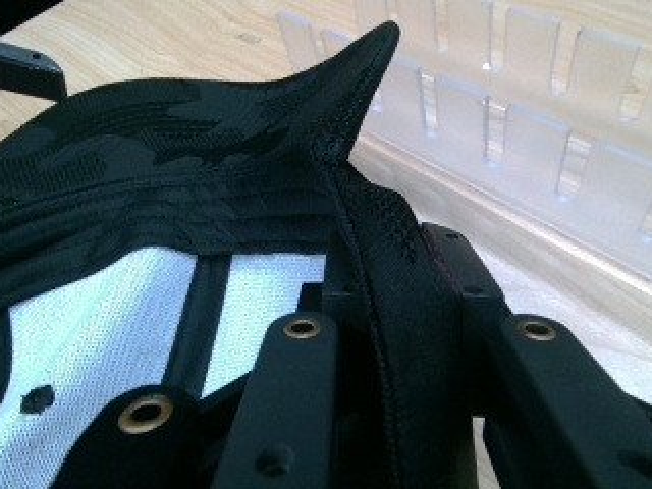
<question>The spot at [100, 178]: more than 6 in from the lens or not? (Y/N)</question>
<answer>Y</answer>
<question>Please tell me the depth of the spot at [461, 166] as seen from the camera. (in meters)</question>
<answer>approx. 0.241 m</answer>
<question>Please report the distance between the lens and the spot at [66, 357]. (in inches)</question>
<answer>approx. 7.3 in</answer>
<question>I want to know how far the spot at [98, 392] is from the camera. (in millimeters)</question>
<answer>approx. 177 mm</answer>
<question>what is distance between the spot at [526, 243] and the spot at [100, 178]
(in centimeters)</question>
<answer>approx. 20.4 cm</answer>
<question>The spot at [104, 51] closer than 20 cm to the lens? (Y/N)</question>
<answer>N</answer>
